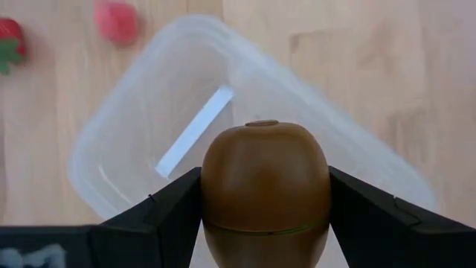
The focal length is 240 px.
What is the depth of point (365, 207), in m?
0.07
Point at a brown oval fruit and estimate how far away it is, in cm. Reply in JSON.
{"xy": [266, 182], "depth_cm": 7.8}
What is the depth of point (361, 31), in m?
0.17
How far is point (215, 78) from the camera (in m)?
0.18
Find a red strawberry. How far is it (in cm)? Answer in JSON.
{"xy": [12, 30], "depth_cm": 18.3}
